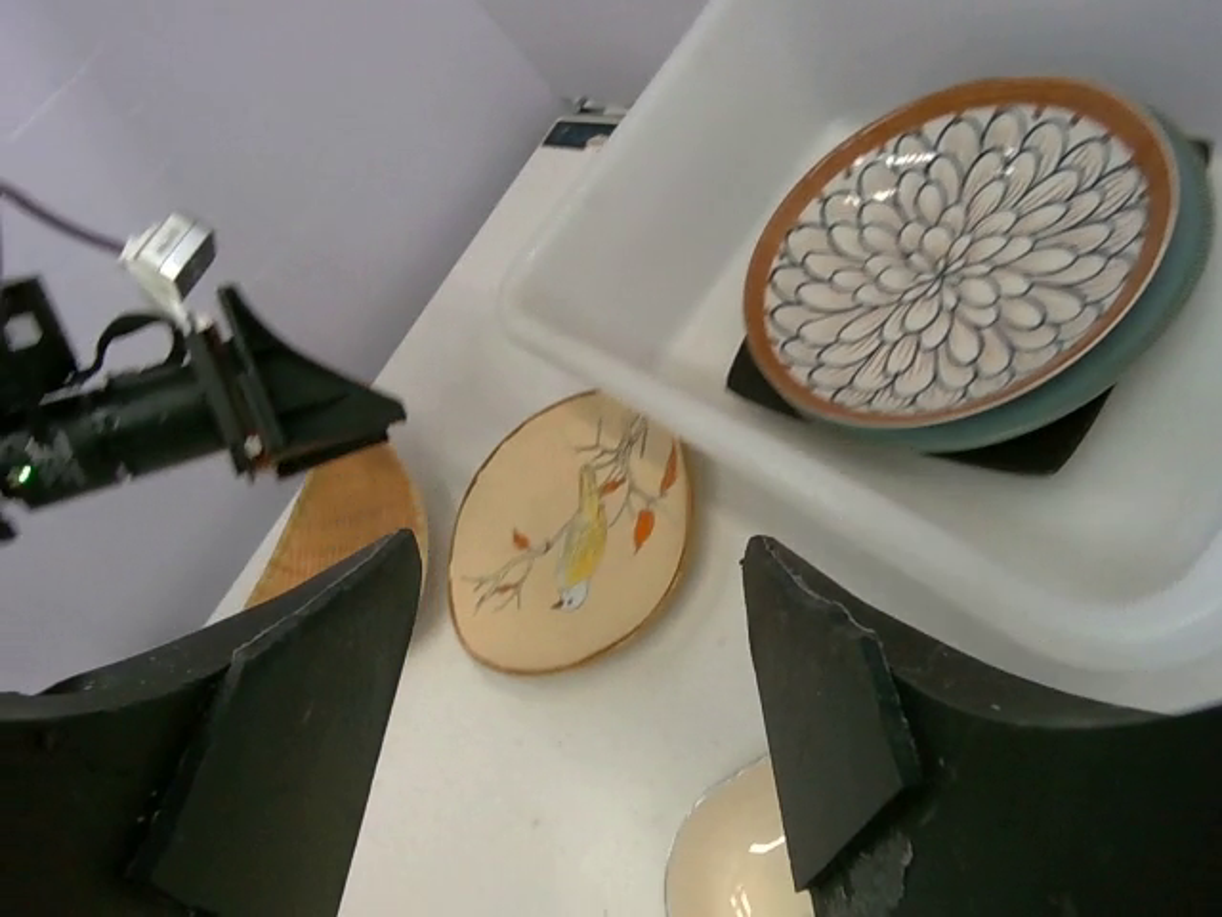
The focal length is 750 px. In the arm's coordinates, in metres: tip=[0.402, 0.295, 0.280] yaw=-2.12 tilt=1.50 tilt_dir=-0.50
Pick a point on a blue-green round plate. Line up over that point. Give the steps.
Blue-green round plate: at (1182, 272)
Spot straight below the gripper: (916, 783)
Gap right in the image: about 0.165 m
Gap up in the image: about 0.178 m
Image right, in the arm's axes = (cos(yaw), sin(yaw)) = (cos(-2.12), sin(-2.12)) = (-0.522, -0.853)
Image up, in the arm's axes = (-sin(yaw), cos(yaw)) = (0.853, -0.522)
Move = gap right * image right + gap up * image up = 0.165 * (-0.522, -0.853) + 0.178 * (0.853, -0.522) = (0.066, -0.234) m
Goal = tip + move = (0.402, 0.295) + (0.066, -0.234) = (0.468, 0.061) m
Length of the move = sqrt(0.066^2 + (-0.234)^2) = 0.243 m
Lined up already (within 0.02 m)? 0.243 >= 0.02, so no
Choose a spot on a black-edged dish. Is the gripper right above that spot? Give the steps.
Black-edged dish: at (747, 377)
Spot straight below the gripper: (916, 783)
Gap right in the image: about -0.041 m
Gap up in the image: about 0.229 m
Image right, in the arm's axes = (cos(yaw), sin(yaw)) = (cos(-2.12), sin(-2.12)) = (-0.522, -0.853)
Image up, in the arm's axes = (-sin(yaw), cos(yaw)) = (0.853, -0.522)
Move = gap right * image right + gap up * image up = -0.041 * (-0.522, -0.853) + 0.229 * (0.853, -0.522) = (0.217, -0.085) m
Goal = tip + move = (0.402, 0.295) + (0.217, -0.085) = (0.619, 0.210) m
Length of the move = sqrt(0.217^2 + (-0.085)^2) = 0.233 m
Lined up (within 0.02 m)? 0.233 >= 0.02, so no
